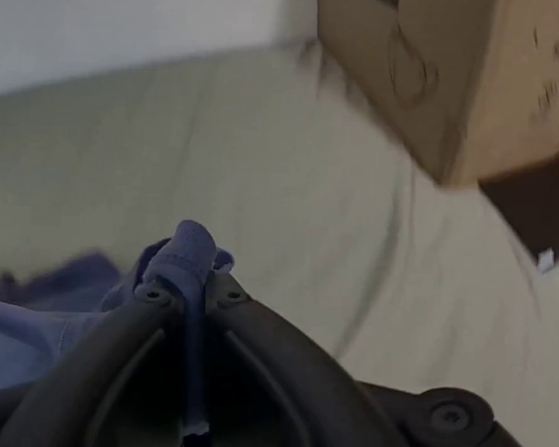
Ranking the point at [120, 365] and the point at [5, 75] by depth, the farther comes out as the point at [5, 75].
A string stretched from the point at [367, 265] to the point at [396, 139] would measure 26 cm.
Measured from the camera, the point at [367, 265] is 41 cm away.
Measured from the camera, the point at [272, 22] is 82 cm away.
The estimated depth of the point at [396, 139] from the camera is 57 cm.
